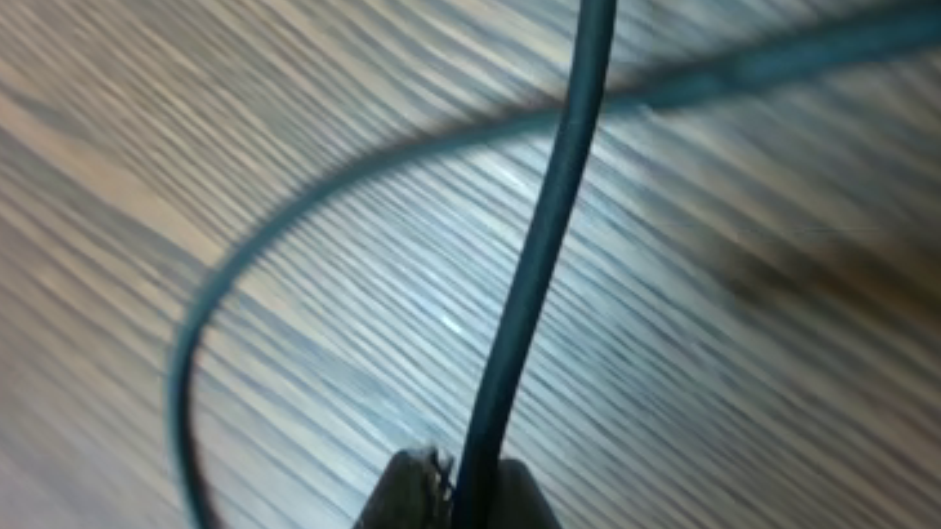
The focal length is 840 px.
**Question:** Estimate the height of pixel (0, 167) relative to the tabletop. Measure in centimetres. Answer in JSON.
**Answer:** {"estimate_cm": 0.0}

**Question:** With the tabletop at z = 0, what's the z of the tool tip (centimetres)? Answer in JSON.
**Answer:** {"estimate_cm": 3.9}

